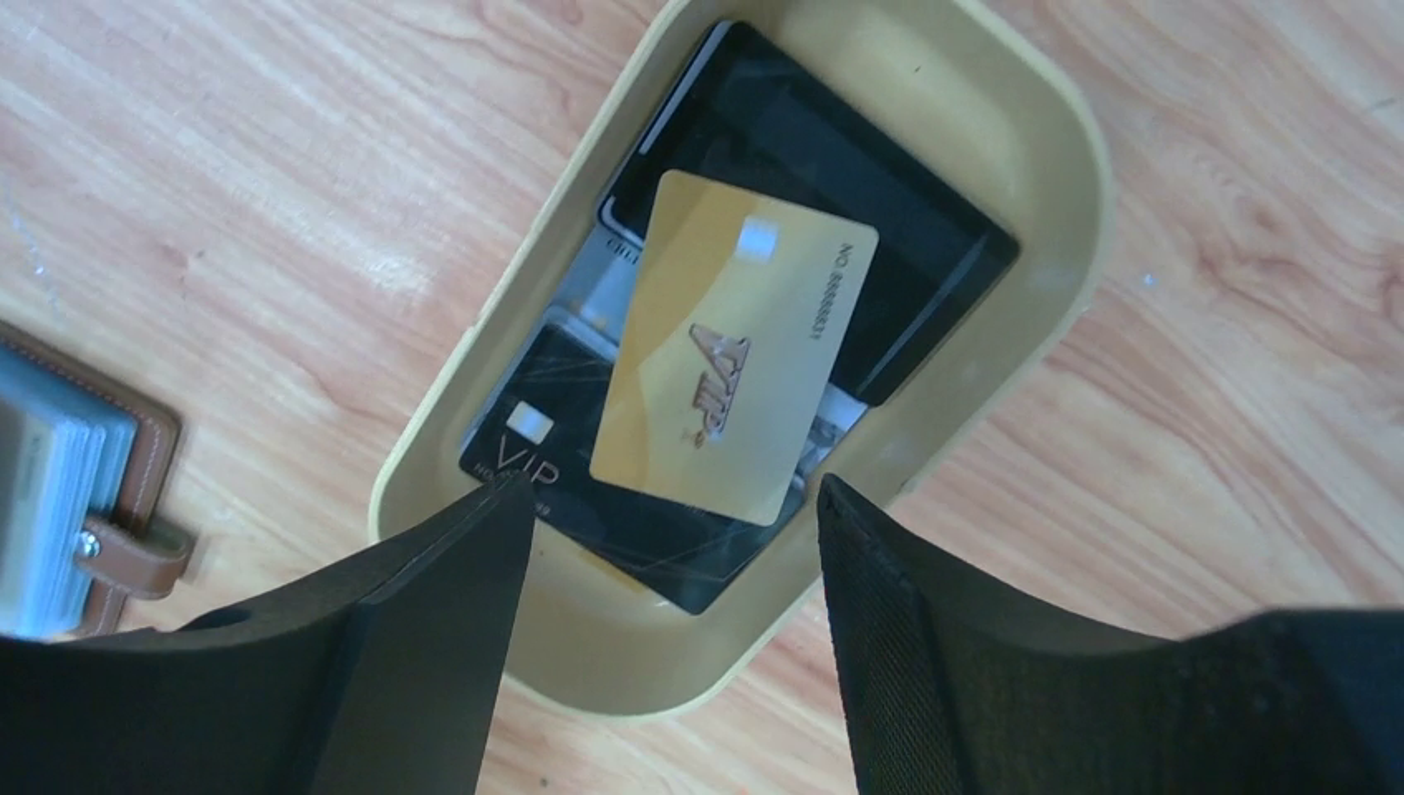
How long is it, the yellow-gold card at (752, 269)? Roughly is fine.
I'd put the yellow-gold card at (752, 269) at 9 centimetres.
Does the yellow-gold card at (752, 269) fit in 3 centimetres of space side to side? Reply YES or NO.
NO
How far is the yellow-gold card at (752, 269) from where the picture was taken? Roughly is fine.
Its depth is about 18 centimetres.
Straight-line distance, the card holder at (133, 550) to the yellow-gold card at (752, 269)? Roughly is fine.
Best guess: 21 centimetres.
